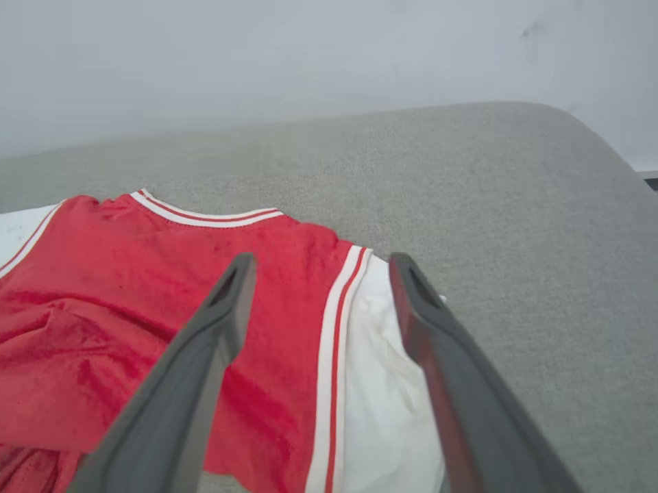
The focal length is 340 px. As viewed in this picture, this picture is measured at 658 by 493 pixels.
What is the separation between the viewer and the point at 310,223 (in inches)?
10.39

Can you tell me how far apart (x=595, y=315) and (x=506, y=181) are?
0.442 ft

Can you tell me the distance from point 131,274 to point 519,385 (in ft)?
0.903

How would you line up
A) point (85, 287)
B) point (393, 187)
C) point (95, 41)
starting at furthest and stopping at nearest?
point (95, 41)
point (393, 187)
point (85, 287)

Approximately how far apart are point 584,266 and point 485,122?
19.7 centimetres

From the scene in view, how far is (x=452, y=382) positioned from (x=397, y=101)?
0.567 metres

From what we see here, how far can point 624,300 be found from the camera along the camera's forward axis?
0.228 m

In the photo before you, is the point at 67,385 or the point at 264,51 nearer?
the point at 67,385

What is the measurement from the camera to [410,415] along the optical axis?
188mm

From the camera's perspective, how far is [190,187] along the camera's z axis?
0.324 m

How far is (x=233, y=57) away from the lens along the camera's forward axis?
0.493m

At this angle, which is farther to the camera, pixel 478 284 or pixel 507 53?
pixel 507 53

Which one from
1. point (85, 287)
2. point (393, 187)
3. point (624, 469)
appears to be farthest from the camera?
point (393, 187)

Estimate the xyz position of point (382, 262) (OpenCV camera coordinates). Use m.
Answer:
(0.039, 0.012, 0.247)

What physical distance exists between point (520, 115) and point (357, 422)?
14.86 inches

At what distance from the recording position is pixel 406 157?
0.333 m

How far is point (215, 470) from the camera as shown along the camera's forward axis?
0.570 ft

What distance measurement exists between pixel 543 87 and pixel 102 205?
0.664 meters

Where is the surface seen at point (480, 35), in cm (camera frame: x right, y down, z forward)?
(22.5, -31.3, 49.0)

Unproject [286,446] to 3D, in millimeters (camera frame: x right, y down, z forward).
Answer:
(-22, 106, 175)

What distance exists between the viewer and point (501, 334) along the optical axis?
21.6 cm

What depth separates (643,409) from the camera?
187 mm

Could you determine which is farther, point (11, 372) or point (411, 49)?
point (411, 49)
